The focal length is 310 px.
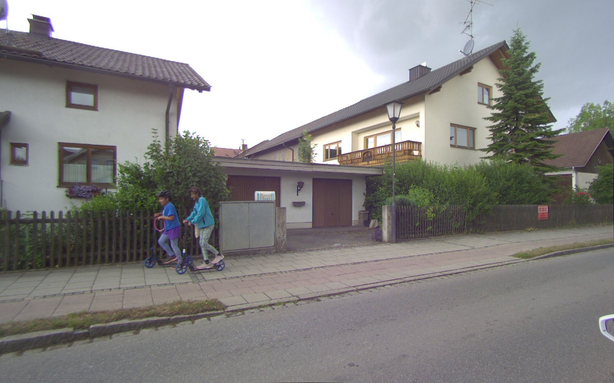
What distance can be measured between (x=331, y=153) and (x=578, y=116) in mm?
33787

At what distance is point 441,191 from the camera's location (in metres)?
12.4

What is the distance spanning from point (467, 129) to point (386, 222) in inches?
530

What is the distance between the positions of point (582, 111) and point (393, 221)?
42.7 m

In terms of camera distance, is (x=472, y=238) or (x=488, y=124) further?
(x=488, y=124)

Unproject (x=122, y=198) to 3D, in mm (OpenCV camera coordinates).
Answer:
(-3730, 85, 6280)

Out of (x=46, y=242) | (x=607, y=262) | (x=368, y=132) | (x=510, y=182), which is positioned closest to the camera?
(x=46, y=242)

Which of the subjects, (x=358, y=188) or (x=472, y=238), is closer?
(x=472, y=238)

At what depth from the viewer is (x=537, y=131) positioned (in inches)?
608

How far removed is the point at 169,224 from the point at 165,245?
47 centimetres

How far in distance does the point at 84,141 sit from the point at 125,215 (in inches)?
194

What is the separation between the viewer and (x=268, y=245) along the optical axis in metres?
7.73

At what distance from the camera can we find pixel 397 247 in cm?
847

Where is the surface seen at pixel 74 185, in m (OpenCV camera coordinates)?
(-6.82, -0.22, 9.15)

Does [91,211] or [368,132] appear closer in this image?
[91,211]

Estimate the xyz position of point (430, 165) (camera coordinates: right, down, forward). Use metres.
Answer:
(5.61, -1.28, 14.61)

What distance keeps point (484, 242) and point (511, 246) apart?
736mm

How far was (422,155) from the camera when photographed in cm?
1709

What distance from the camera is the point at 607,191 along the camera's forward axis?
19248 millimetres

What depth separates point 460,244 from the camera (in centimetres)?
915

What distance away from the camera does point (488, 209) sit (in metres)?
12.3

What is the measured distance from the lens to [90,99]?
9.69 meters

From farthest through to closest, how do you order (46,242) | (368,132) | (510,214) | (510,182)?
1. (368,132)
2. (510,182)
3. (510,214)
4. (46,242)
